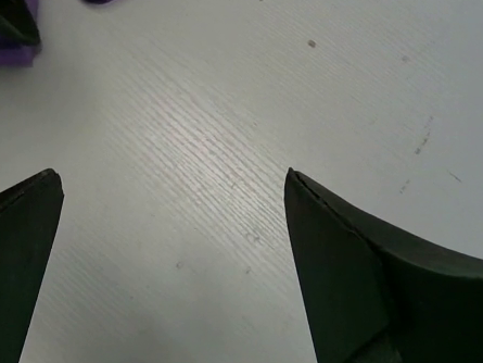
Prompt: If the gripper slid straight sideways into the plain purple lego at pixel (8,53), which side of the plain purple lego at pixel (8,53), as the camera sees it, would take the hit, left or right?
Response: right

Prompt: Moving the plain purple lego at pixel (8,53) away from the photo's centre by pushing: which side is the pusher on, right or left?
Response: right

